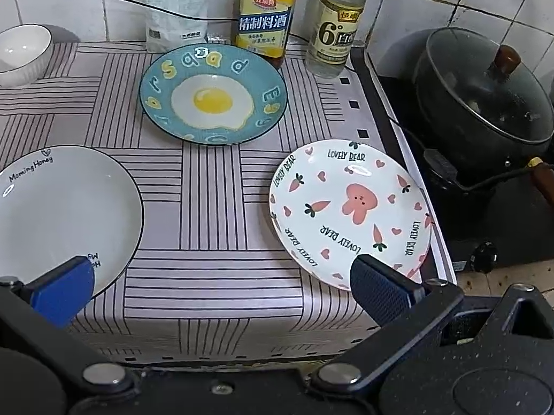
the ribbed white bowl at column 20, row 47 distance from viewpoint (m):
0.55
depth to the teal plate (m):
0.55
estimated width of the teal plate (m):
0.20
